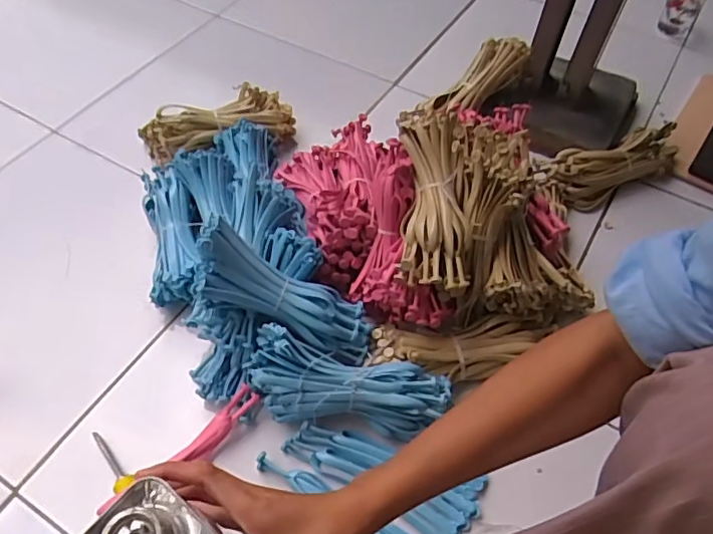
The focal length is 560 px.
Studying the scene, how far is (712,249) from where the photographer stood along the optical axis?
275 millimetres

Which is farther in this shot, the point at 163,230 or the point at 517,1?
the point at 517,1

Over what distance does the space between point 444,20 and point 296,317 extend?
3.029ft

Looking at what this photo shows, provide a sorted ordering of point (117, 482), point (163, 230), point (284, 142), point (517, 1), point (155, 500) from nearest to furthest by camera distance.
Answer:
1. point (155, 500)
2. point (117, 482)
3. point (163, 230)
4. point (284, 142)
5. point (517, 1)

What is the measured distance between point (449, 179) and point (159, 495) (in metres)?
0.417

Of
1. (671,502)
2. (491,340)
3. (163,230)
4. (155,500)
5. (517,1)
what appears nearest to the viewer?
(671,502)

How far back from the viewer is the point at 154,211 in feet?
2.420

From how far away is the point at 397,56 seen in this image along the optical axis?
1299 mm

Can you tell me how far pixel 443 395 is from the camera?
1.911ft

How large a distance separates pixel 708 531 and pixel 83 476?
559 mm

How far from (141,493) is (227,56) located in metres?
0.942

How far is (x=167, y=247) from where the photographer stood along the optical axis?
27.49 inches

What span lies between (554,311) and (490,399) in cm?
32.3

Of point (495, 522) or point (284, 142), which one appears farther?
point (284, 142)

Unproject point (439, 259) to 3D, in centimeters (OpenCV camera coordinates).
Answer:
(8.5, -0.8, 57.8)

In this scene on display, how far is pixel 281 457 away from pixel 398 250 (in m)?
0.257

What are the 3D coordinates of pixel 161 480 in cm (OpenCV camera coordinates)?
(-12.4, 13.5, 35.7)

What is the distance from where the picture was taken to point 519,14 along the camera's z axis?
1.130 meters

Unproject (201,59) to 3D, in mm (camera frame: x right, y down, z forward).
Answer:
(-304, -406, 1102)

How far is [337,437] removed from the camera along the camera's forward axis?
1.967 feet

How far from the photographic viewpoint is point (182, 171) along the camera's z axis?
0.743 metres

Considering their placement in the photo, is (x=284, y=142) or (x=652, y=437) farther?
(x=284, y=142)

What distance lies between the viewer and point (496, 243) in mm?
620
